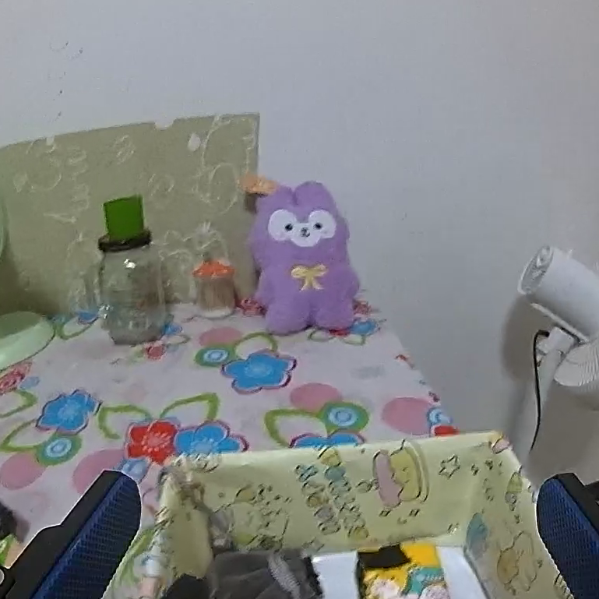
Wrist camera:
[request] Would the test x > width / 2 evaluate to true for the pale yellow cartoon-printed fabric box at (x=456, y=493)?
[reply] yes
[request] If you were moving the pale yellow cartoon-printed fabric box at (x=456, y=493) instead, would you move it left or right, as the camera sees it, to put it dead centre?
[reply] left
